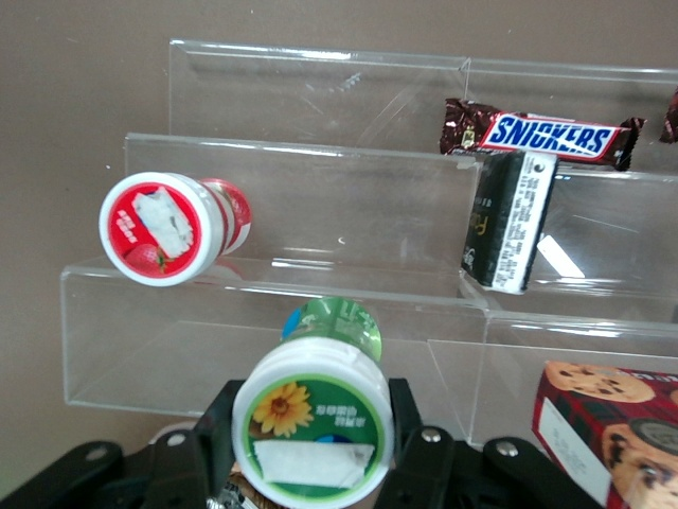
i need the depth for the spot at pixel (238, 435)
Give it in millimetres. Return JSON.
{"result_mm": 130}
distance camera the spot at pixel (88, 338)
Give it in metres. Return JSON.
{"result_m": 0.286}
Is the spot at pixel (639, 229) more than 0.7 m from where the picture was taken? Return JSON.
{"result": false}
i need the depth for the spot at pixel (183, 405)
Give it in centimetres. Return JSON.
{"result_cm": 23.3}
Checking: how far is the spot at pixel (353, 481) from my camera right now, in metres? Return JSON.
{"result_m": 0.131}
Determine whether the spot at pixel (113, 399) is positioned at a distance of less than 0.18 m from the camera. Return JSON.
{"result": false}
